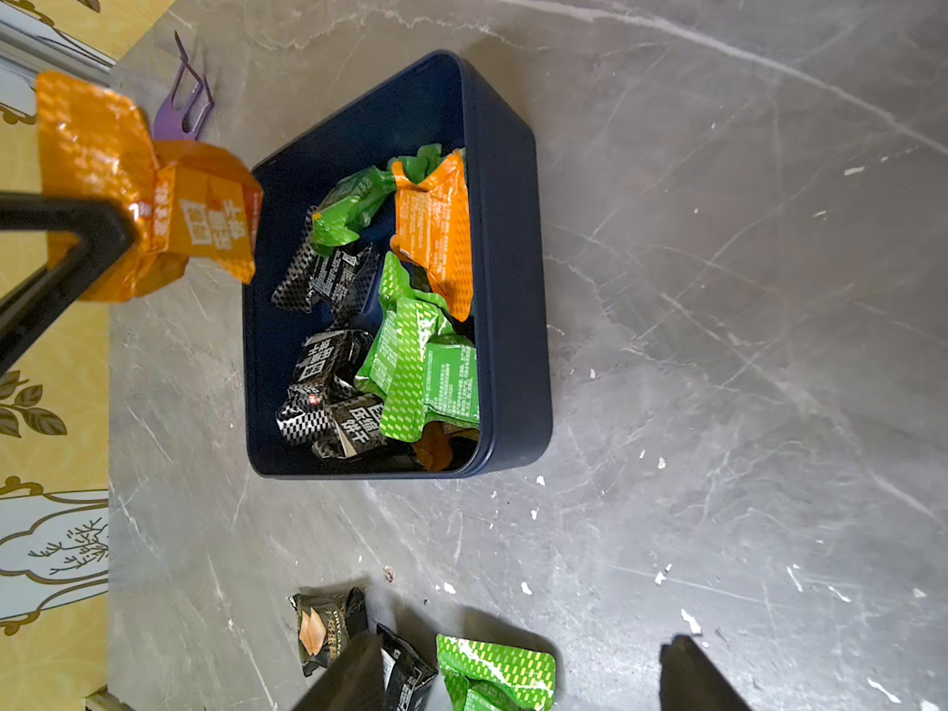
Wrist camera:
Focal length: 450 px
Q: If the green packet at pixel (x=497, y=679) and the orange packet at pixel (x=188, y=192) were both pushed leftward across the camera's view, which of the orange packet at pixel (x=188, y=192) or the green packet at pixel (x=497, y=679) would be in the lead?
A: the orange packet
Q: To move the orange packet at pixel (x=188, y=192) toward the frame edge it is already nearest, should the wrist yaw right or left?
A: right
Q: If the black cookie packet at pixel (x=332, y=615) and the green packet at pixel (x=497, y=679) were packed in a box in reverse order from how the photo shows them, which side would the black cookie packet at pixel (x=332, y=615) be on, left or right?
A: right
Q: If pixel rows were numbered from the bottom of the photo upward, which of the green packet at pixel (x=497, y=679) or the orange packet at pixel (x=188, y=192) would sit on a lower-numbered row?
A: the green packet
